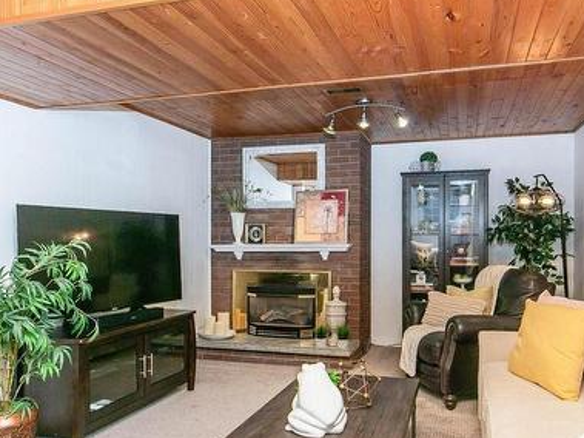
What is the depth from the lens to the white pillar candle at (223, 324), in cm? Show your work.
Edge pixels: (223, 311), (222, 335)
Real size across the view ≈ 25.1 cm
Size in pixels = sqrt((223 - 222)^2 + (335 - 311)^2) = 24 px
Focal length ≈ 470 px
Depth = focal length * real size / size in pixels = 470 * 25.1 / 24 = 491.5 cm
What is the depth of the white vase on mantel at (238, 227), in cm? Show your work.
Edge pixels: (238, 211), (236, 243)
Real size across the view ≈ 35.3 cm
Size in pixels = sqrt((238 - 236)^2 + (243 - 211)^2) = 32 px
Depth = focal length * real size / size in pixels = 470 * 35.3 / 32 = 518.5 cm
